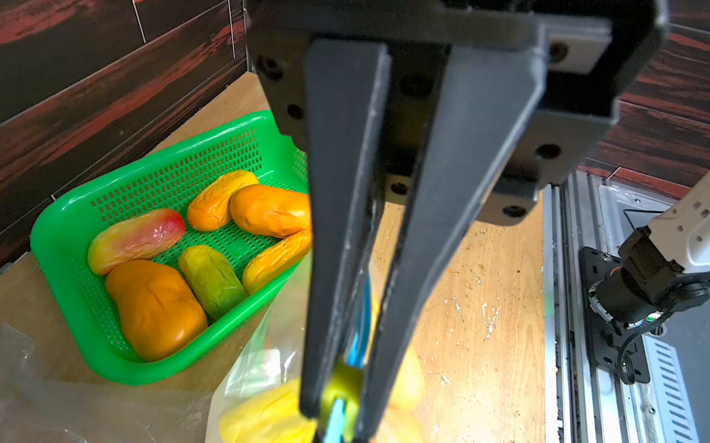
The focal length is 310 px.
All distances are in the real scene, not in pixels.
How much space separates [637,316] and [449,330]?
0.248 metres

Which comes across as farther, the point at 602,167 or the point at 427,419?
the point at 602,167

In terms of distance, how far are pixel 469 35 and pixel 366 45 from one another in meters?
0.022

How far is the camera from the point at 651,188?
2.276 ft

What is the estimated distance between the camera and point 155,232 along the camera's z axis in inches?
14.94

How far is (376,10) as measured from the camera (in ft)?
0.254

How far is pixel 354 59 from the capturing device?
0.249 feet

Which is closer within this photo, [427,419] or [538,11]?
[538,11]

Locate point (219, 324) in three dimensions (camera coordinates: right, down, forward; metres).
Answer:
(-0.130, 0.094, 0.290)

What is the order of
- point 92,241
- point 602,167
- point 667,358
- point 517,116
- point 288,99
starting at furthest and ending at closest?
point 602,167 → point 667,358 → point 92,241 → point 288,99 → point 517,116

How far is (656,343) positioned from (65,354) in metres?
0.767

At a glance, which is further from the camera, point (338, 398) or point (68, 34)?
point (68, 34)

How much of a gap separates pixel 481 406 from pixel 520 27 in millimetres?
410

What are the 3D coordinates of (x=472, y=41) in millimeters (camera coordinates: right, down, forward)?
(25, -36, 71)

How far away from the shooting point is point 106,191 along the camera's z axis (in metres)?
0.367

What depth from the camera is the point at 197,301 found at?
0.339 m

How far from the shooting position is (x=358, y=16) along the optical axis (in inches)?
3.04

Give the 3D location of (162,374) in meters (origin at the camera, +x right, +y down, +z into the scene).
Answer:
(-0.169, 0.126, 0.259)

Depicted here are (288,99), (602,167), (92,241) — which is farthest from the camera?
(602,167)

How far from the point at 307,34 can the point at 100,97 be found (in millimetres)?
518

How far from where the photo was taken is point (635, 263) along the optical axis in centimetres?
41.9

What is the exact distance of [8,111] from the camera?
336 mm

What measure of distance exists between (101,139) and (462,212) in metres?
0.576
